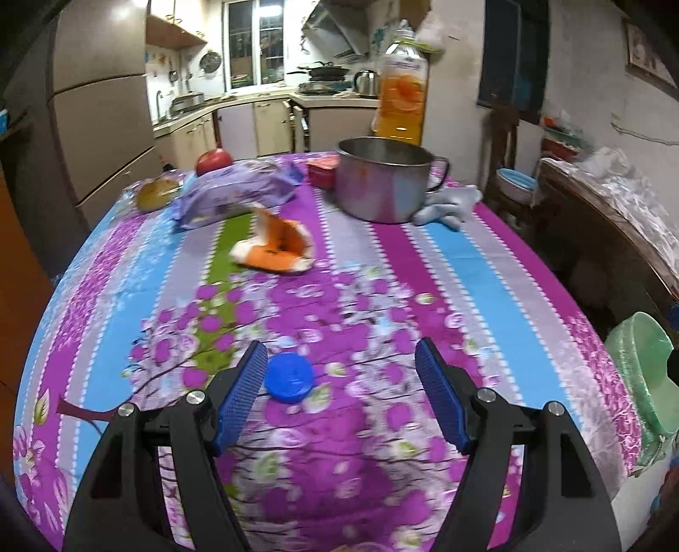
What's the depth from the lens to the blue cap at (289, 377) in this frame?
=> Approx. 172 mm
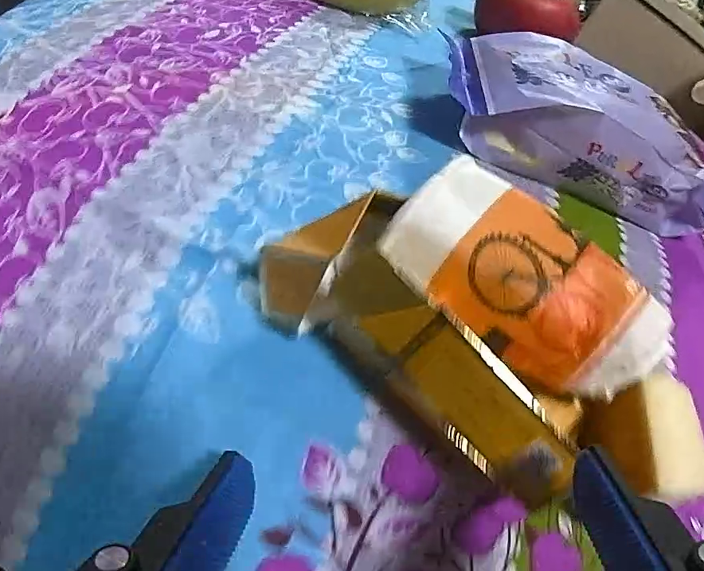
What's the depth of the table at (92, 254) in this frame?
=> Approx. 140 mm
